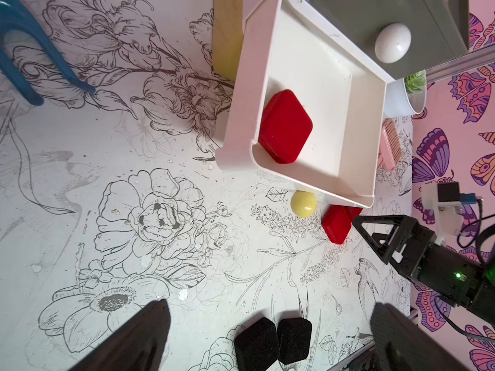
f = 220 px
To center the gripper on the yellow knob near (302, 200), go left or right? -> I'm going with right.
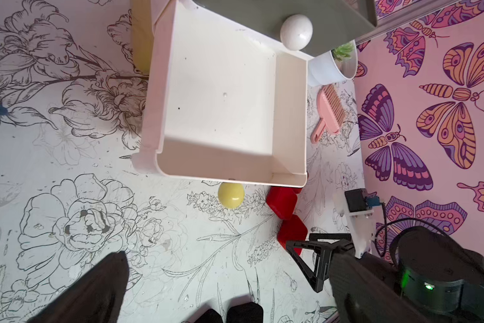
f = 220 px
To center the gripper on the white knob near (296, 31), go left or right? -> I'm going with right.
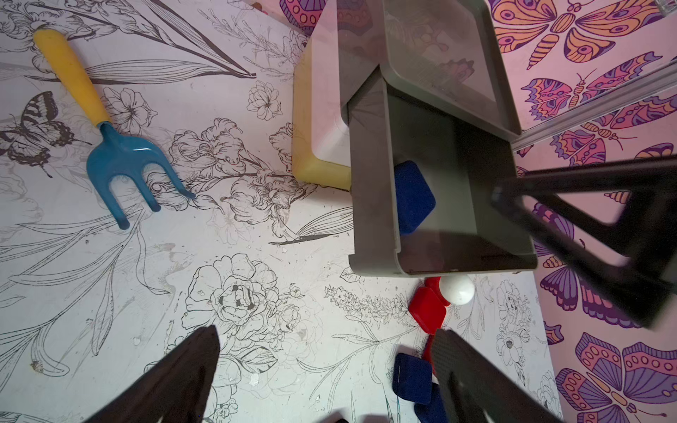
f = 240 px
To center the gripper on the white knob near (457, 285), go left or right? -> I'm going with right.
